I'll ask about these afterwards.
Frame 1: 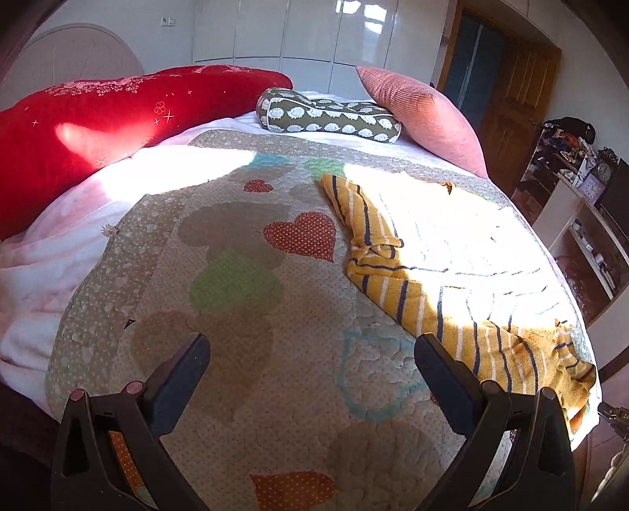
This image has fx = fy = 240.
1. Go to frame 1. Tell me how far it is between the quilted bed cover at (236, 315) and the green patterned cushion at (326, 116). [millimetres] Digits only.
569
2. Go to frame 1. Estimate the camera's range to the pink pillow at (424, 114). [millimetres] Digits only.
457
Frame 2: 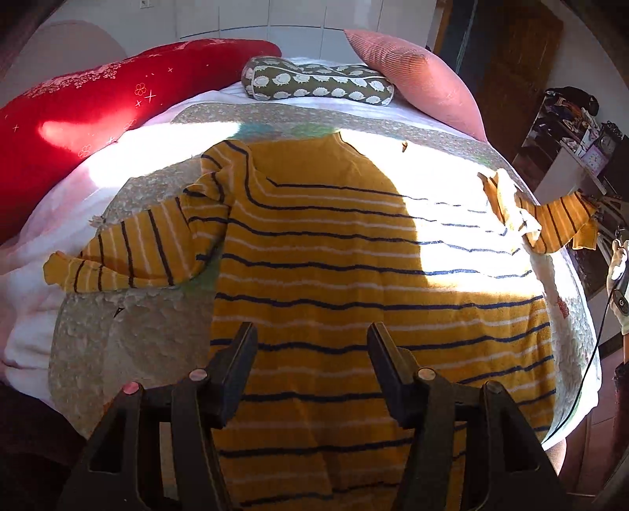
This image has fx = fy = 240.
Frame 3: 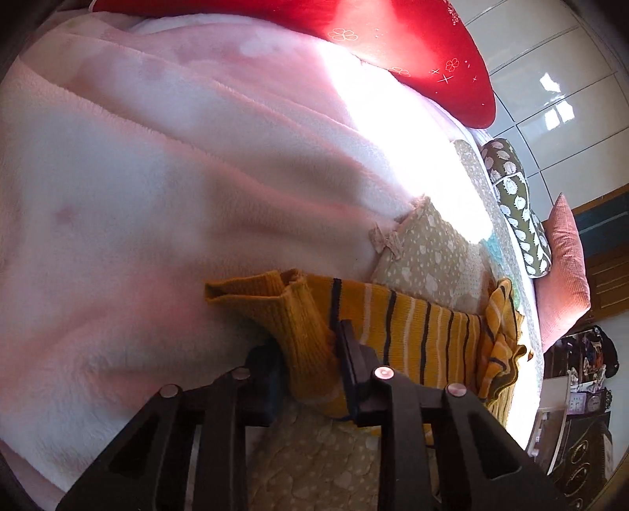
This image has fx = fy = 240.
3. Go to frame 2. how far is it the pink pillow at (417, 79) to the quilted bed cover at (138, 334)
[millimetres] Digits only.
673
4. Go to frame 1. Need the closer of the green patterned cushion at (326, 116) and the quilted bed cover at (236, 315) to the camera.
quilted bed cover
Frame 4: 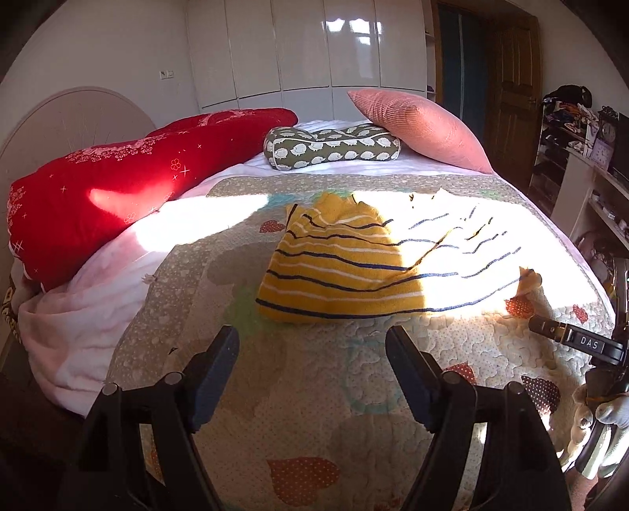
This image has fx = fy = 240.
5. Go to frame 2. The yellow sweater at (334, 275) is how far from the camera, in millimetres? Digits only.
227
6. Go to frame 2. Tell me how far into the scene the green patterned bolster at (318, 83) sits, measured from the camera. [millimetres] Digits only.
490
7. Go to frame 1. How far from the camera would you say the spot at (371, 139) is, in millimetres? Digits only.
623
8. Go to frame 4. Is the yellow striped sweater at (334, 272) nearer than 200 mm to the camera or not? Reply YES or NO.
NO
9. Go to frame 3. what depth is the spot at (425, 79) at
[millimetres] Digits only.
289
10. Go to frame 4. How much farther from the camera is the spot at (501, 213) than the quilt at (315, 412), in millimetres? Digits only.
219
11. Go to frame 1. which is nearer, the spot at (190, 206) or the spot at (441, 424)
spot at (441, 424)
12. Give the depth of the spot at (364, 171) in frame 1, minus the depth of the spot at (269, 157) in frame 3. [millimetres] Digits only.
313
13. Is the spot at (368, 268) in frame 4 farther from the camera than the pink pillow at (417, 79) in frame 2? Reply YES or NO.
NO
